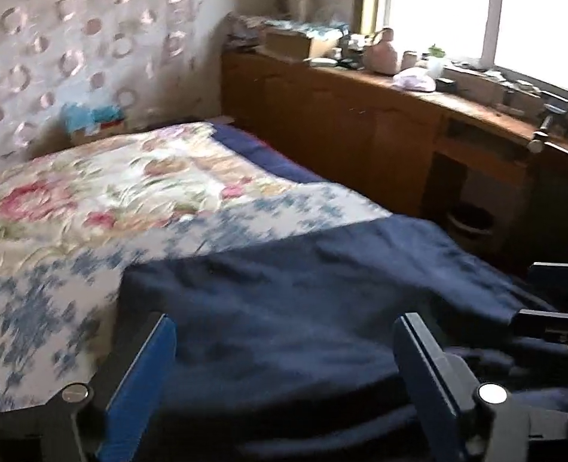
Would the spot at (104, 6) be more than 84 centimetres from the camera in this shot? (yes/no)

Yes.

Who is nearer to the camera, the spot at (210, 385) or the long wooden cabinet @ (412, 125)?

The spot at (210, 385).

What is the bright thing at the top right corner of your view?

It is a window with daylight coming through it.

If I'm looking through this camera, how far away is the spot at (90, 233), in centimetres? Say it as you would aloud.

Seventy-seven centimetres.

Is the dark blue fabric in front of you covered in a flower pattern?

No, it looks plain.

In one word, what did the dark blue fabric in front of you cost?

Unknown

